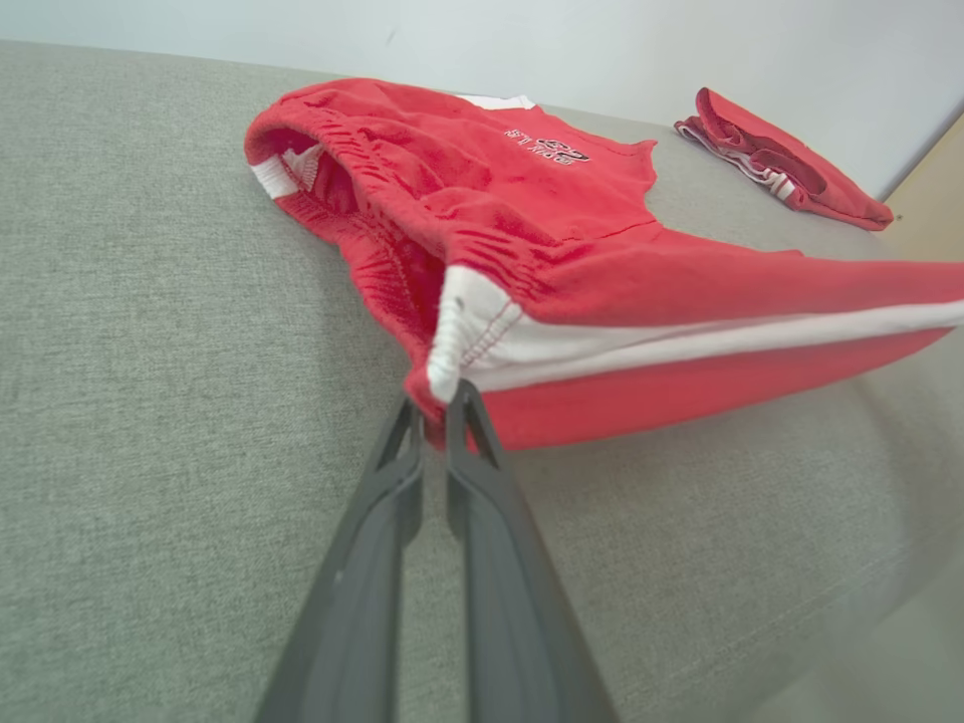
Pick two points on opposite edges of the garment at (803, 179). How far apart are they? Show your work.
Real size ~ 23.2 cm
Edge pixels: (697, 108), (878, 229)
Apparent size = sqrt((878 - 697)**2 + (229 - 108)**2) = 218 px
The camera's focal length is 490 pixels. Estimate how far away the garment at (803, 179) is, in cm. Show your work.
Distance = focal length * real size / apparent size = 490 * 23.2 / 218 = 52.1 cm
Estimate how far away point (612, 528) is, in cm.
18.3
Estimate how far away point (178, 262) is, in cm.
19.5
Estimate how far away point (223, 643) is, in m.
0.126
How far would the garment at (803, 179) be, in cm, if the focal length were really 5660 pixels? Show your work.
Distance = focal length * real size / apparent size = 5660 * 23.2 / 218 = 602.3 cm
